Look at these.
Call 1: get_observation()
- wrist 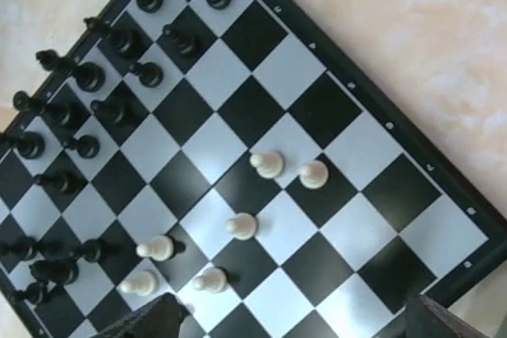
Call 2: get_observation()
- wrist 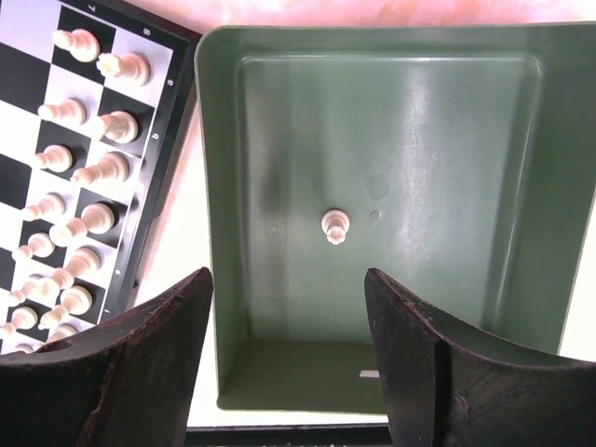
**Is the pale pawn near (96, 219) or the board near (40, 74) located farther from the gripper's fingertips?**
the board

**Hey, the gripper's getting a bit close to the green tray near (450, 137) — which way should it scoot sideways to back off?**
left

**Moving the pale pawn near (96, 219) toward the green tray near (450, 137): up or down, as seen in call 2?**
up

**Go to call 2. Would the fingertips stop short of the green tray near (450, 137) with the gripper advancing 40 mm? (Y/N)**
Y

